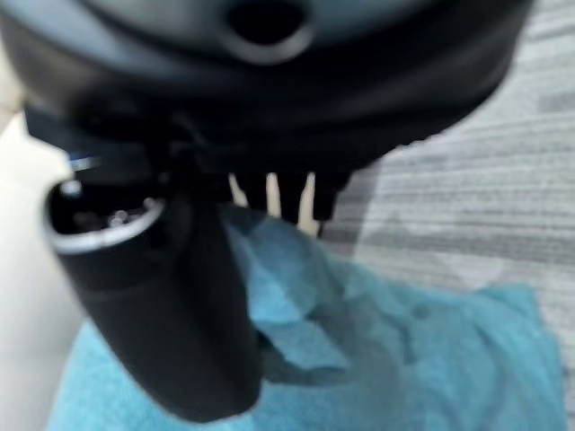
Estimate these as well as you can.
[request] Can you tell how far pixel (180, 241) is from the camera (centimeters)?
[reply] Looks like 5.8 cm.
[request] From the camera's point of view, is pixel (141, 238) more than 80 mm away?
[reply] nope
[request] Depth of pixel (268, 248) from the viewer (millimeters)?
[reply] 114 mm, roughly.
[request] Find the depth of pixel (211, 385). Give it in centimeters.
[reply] I'd say 7.8 cm.
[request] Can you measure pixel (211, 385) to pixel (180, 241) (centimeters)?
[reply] I get 4.7 cm.
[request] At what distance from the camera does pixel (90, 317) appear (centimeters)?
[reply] It's 6.1 cm away.
